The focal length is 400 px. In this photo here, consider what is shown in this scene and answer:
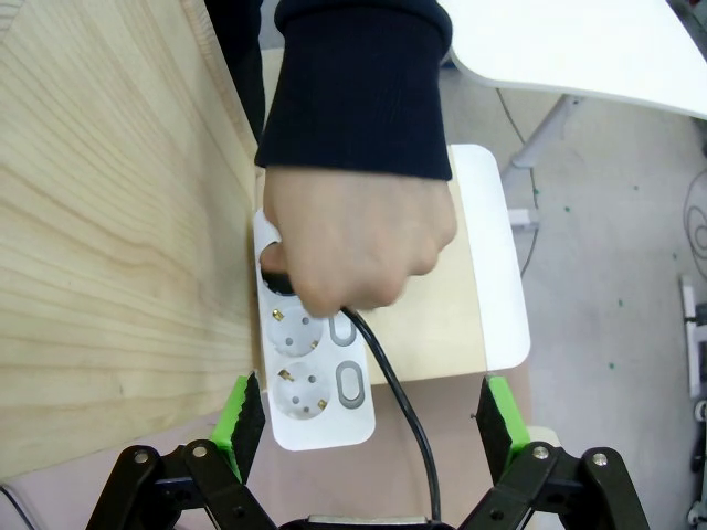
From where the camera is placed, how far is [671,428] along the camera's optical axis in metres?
1.182

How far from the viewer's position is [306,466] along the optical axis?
0.329 meters

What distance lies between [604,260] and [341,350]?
1.436 metres

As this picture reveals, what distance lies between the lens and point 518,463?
0.084 meters

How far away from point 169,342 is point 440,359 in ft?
0.704

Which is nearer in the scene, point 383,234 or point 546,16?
point 383,234

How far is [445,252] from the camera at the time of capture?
1.046 feet

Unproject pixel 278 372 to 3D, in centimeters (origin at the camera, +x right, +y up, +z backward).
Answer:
(-5.2, -6.7, -26.5)

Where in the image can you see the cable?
[411, 414]

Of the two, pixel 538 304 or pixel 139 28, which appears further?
pixel 538 304

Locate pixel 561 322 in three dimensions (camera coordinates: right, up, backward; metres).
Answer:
(0.728, -0.171, -1.270)

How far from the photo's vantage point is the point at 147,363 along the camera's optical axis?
12.0cm

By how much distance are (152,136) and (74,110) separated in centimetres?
5.2

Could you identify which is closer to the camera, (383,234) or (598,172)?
(383,234)

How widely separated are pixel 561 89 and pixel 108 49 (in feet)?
1.740

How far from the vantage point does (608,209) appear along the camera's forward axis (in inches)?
53.98

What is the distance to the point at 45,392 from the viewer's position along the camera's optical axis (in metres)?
0.066

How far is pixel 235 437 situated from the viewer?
0.338ft

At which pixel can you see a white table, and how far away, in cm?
[586, 45], 46.2 cm
